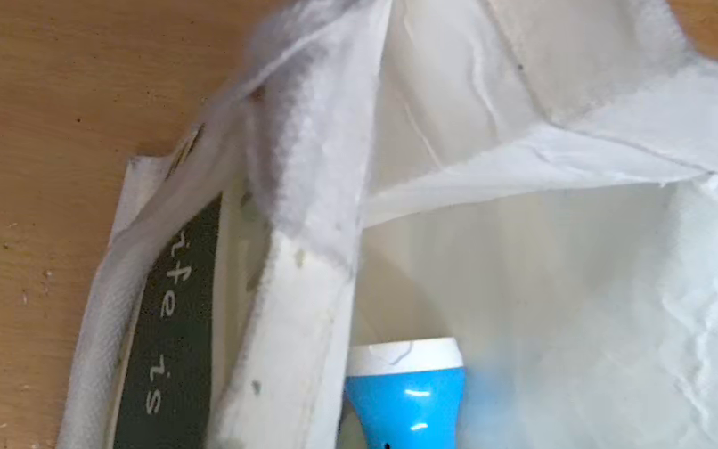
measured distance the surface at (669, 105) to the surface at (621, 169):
34 millimeters
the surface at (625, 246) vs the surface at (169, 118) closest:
the surface at (625, 246)
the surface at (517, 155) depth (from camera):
149 millimeters
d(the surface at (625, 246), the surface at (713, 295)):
24 millimeters
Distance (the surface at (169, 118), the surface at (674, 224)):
252 millimeters
